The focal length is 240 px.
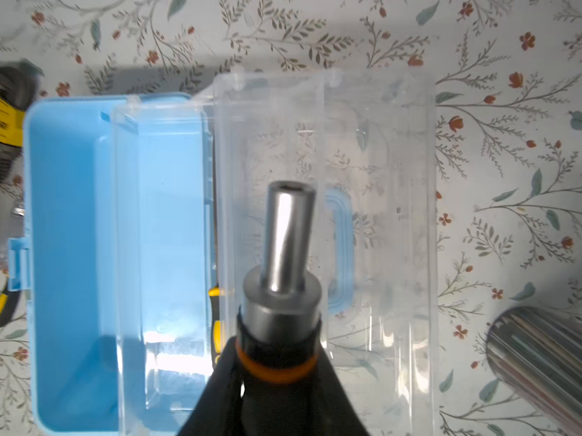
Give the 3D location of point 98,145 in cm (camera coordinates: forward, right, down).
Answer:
(25.4, -21.2, -7.5)

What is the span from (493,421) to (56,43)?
0.621 meters

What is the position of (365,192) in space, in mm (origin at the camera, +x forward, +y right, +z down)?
(271, 80, -27)

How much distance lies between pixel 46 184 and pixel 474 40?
0.442 m

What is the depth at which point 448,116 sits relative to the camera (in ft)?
0.891

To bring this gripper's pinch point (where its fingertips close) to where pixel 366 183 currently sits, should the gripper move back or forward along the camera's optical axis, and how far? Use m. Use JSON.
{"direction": "forward", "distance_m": 0.176}

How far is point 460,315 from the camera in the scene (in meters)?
0.278

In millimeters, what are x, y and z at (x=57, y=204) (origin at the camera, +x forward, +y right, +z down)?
(210, -215, -12)

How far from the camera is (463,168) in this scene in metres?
0.274

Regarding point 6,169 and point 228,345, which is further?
point 6,169

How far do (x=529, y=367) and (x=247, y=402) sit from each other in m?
0.296

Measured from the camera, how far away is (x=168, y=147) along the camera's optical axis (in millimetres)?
261

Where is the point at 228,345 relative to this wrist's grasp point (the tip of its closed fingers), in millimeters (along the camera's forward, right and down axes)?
(-25, -11, -14)

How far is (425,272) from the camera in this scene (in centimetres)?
27.5

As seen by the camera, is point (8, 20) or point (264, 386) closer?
point (264, 386)

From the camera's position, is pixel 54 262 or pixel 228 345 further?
pixel 54 262

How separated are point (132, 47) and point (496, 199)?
16.83 inches

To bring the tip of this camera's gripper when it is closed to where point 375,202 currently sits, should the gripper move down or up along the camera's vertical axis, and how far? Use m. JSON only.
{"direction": "up", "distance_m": 0.065}

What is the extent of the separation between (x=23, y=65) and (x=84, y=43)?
76 mm

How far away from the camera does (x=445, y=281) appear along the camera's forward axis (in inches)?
10.90

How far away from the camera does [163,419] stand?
0.638 feet

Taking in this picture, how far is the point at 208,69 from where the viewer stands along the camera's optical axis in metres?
0.262

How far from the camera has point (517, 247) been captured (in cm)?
27.8

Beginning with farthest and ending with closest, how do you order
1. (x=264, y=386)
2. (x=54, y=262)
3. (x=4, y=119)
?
(x=4, y=119), (x=54, y=262), (x=264, y=386)

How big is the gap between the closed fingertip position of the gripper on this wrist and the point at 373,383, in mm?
239

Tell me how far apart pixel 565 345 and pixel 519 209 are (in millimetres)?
121

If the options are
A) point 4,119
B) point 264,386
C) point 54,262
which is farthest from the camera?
point 4,119
